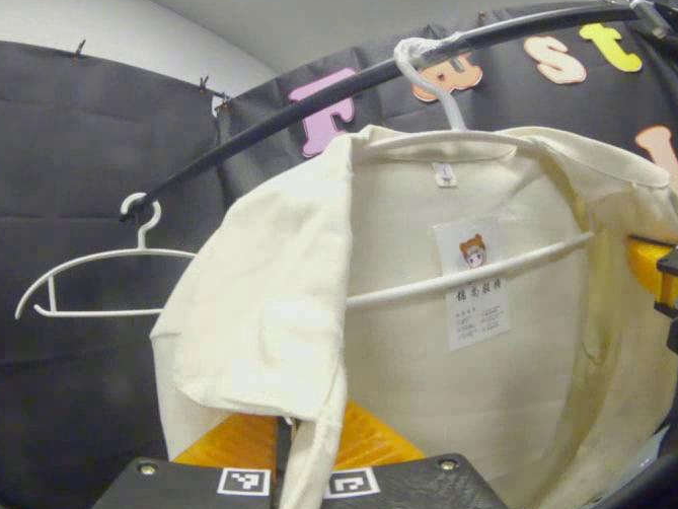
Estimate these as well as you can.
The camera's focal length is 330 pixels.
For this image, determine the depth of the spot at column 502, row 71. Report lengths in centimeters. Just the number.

76.3

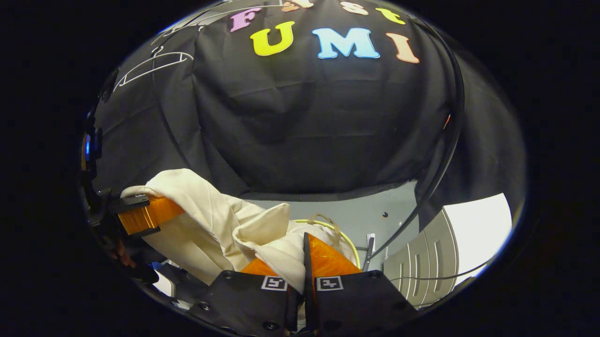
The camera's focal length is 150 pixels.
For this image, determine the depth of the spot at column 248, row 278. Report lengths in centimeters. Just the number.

6.2

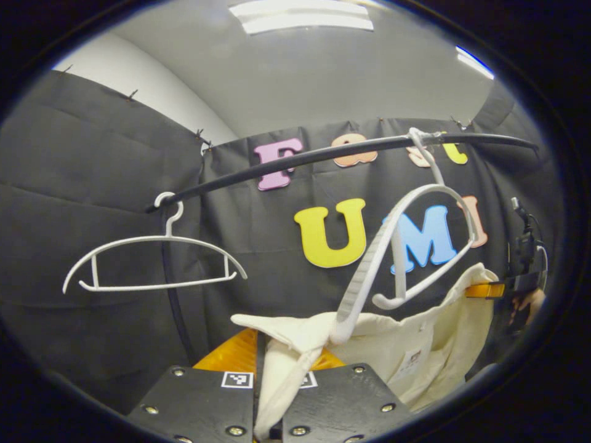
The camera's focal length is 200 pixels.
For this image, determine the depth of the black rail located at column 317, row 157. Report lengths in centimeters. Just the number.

25.2

